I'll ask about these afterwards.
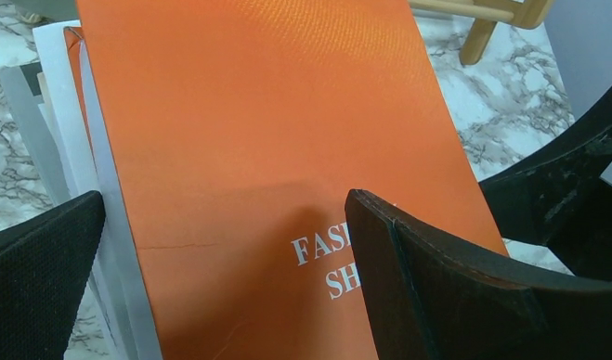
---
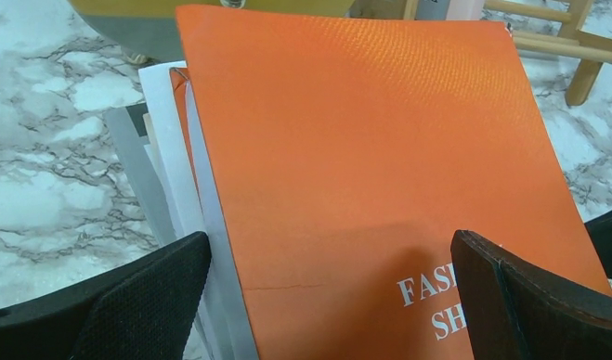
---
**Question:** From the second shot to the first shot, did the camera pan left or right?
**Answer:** Right.

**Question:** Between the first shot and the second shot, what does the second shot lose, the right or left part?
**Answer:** Right.

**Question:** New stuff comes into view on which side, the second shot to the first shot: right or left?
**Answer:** Right.

